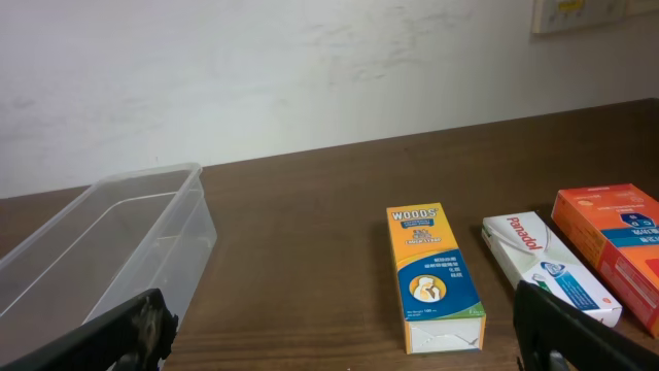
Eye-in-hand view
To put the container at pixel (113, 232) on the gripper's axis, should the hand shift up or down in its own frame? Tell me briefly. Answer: Move down.
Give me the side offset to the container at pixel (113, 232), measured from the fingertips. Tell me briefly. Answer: About 10.3 inches left.
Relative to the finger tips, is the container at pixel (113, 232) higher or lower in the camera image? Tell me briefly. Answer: In the camera image, the container at pixel (113, 232) appears higher than the finger tips.
